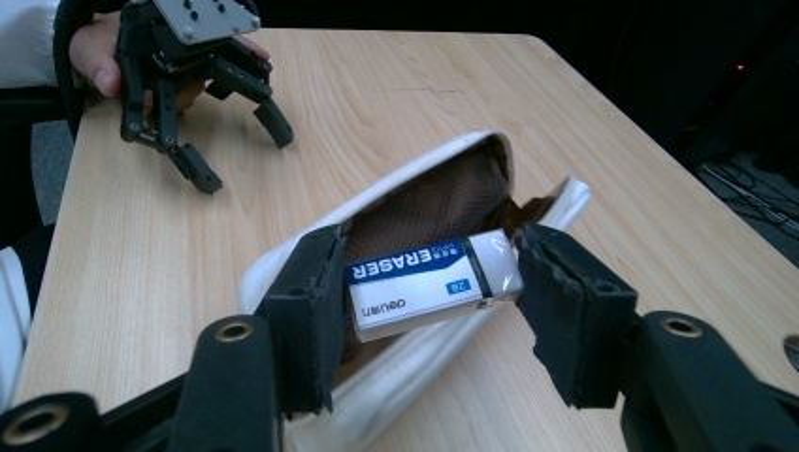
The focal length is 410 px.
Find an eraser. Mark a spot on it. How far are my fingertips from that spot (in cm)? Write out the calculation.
Where the fingertips would meet: at (431, 249), depth ≈ 11.2 cm
Eraser: at (428, 283), depth ≈ 9.3 cm
Ahead = object depth - fingertip depth = 9.3 - 11.2 = -1.9 cm
Right of the fingertips ≈ -0.2 cm
Down from the fingertips ≈ 0.7 cm
Total distance = √(ahead² + right² + down²) = √((-1.9)² + (-0.2)² + 0.7²) = 2.0 cm
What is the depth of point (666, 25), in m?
1.54
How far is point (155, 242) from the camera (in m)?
0.29
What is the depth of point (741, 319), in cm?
33.3
